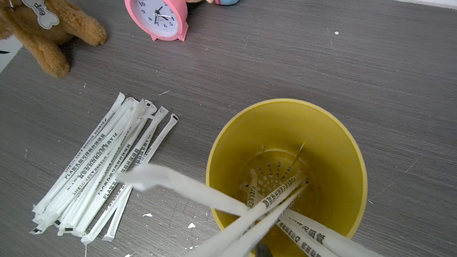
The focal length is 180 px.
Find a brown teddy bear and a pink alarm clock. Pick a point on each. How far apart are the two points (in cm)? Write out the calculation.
Brown teddy bear: at (43, 20), depth ≈ 34.2 cm
Pink alarm clock: at (154, 0), depth ≈ 33.1 cm
Gap in the image plane ≈ 21.5 cm
Depth gap = 34.2 − 33.1 = 1.1 cm
Total distance = √(gap in the image plane² + depth gap²) = √(21.5² + 1.1²) = 21.5 cm
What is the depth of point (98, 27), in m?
0.402
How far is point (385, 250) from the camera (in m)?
0.241
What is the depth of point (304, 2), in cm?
39.1
